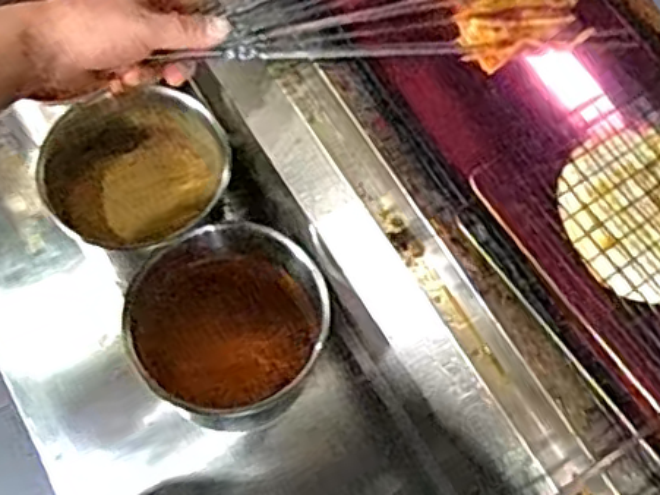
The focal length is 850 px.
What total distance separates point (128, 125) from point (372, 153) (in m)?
0.263

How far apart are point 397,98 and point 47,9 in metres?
0.237

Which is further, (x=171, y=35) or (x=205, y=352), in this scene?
(x=205, y=352)

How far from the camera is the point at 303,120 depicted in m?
0.632

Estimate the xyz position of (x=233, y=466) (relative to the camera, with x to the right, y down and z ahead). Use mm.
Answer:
(-81, 184, 712)

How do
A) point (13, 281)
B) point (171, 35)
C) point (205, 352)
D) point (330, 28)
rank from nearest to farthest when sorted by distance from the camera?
point (171, 35)
point (330, 28)
point (205, 352)
point (13, 281)

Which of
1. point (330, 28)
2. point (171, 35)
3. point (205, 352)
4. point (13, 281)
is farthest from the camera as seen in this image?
point (13, 281)

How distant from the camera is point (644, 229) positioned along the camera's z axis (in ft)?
1.712

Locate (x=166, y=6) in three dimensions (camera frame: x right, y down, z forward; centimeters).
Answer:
(-11.1, -16.3, 57.5)

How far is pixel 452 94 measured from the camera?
1.940 ft

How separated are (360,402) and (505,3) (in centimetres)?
33.5

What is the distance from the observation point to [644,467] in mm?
506

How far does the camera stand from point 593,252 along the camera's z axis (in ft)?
1.653

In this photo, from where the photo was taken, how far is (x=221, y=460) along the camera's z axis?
713 millimetres

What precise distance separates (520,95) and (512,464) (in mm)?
247

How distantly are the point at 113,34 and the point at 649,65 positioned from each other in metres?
0.368

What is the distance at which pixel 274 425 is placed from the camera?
71.8cm

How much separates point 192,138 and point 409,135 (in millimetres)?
270

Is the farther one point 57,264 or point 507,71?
point 57,264

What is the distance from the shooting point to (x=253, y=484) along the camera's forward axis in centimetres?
71.0

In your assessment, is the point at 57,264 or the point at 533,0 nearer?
the point at 533,0

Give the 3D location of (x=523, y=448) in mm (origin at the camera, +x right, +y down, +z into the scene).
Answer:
(126, 131, 556)

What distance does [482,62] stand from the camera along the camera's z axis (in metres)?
0.598
